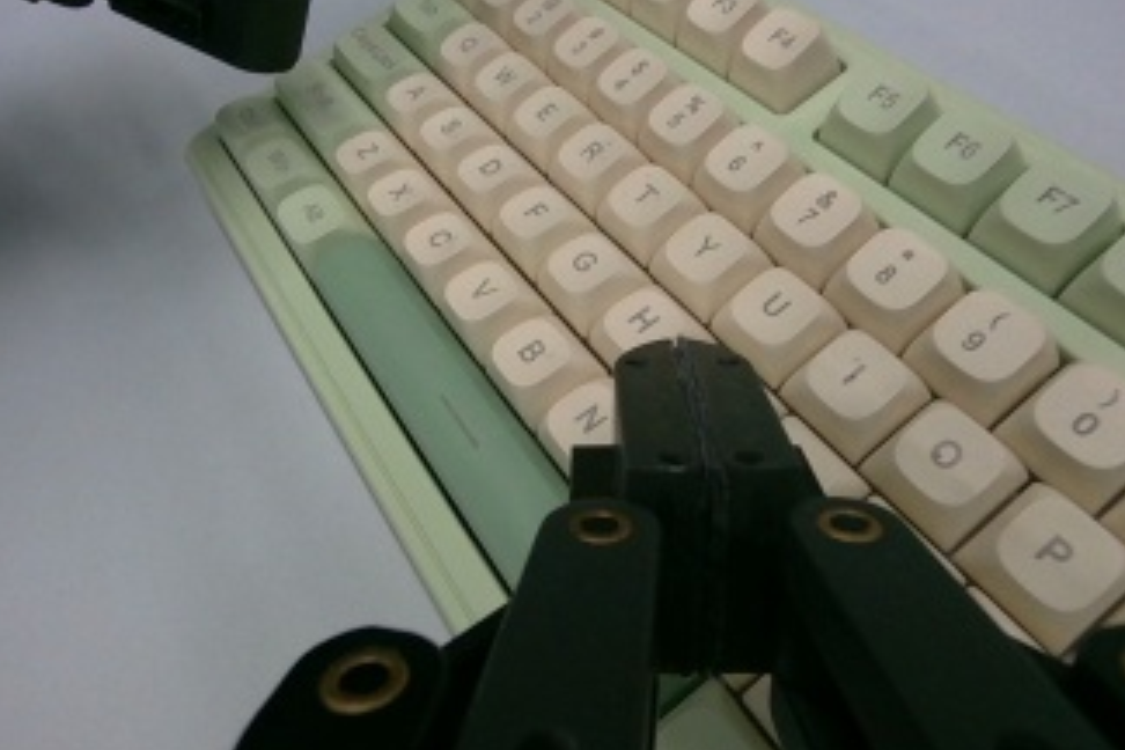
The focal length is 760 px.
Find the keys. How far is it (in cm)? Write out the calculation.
Position in the image: (651, 321)
Edges: (592, 333), (683, 311)
Apparent size = √((683 − 592)² + (333 − 311)²) = 94 px
True size ≈ 1.7 cm
Depth = focal length × true size / apparent size = 760 × 1.7 / 94 = 13.7 cm
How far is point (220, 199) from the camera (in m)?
0.194
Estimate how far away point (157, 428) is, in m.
0.184
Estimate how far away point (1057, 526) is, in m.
0.105
